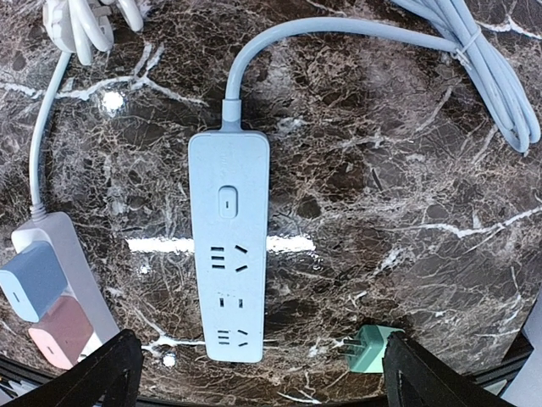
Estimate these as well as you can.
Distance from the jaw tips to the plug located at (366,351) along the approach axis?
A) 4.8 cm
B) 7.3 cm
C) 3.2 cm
B)
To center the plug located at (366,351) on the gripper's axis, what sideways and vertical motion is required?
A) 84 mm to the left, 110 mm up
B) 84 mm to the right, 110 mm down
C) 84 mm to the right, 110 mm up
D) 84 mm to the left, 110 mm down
B)
